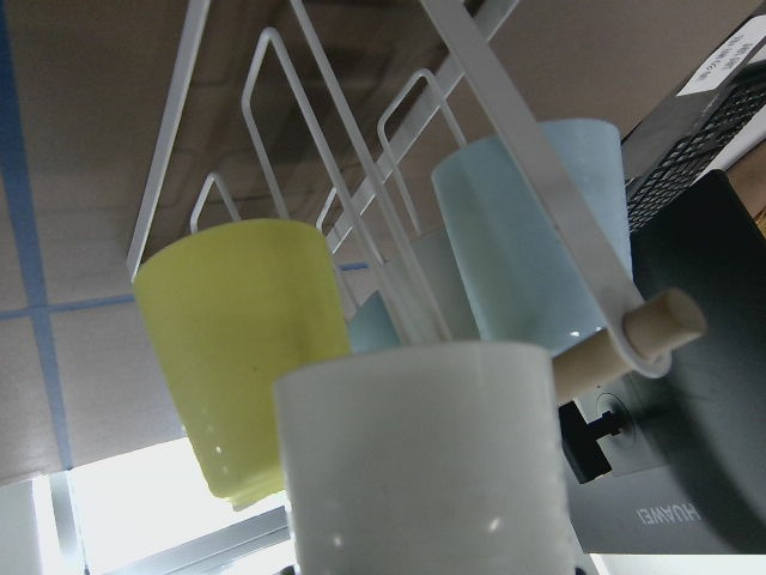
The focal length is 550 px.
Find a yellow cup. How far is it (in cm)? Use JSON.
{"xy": [237, 300], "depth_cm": 17.5}
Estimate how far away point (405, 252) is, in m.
0.161
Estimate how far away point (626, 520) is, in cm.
68.4
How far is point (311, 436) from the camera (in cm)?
11.1
